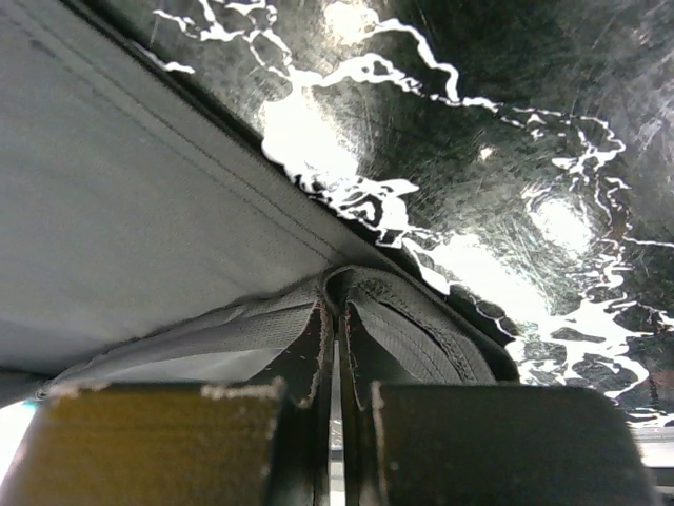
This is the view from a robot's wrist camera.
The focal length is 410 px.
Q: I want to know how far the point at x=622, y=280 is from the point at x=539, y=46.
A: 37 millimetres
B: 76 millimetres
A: B
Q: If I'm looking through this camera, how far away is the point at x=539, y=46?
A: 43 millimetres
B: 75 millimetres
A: B
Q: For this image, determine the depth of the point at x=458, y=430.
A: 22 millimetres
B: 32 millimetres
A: B
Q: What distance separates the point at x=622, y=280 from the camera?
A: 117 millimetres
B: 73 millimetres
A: A
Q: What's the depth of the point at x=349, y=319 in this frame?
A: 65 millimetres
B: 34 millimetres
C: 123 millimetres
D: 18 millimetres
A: C
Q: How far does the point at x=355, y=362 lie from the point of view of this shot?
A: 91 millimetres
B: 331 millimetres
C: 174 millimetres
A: A
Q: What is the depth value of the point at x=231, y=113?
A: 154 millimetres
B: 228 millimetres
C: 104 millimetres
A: C
